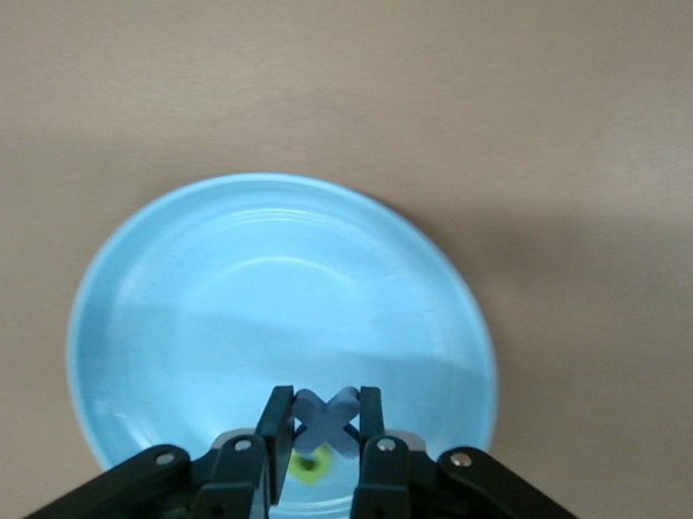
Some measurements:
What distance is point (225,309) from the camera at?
Roughly 22 cm from the viewpoint.
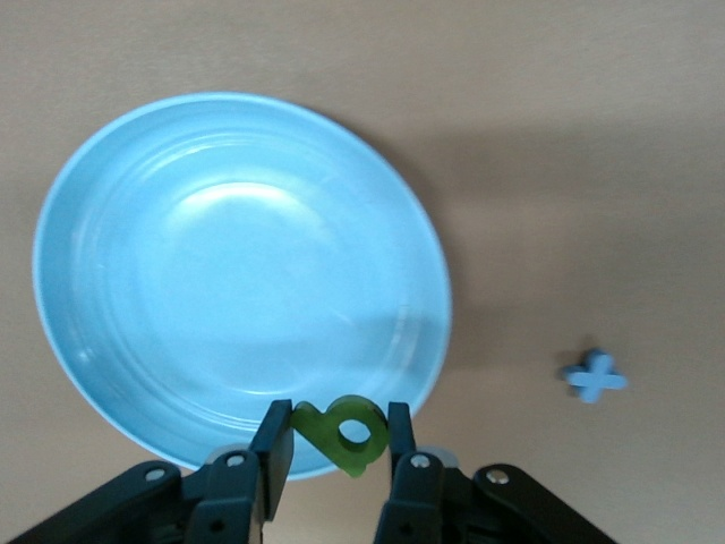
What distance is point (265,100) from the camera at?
Roughly 18 cm from the viewpoint.
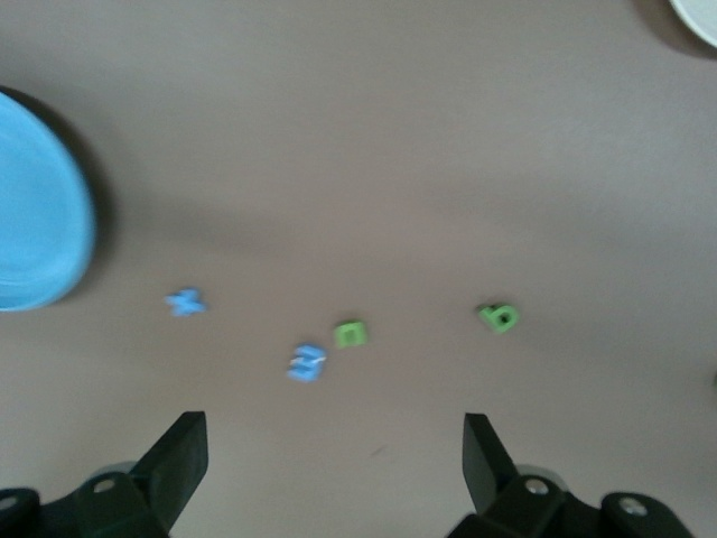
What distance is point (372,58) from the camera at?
Roughly 33 cm from the viewpoint.
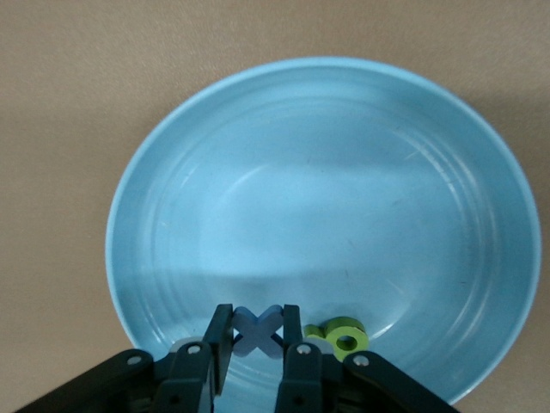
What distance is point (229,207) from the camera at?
Roughly 17 cm from the viewpoint.
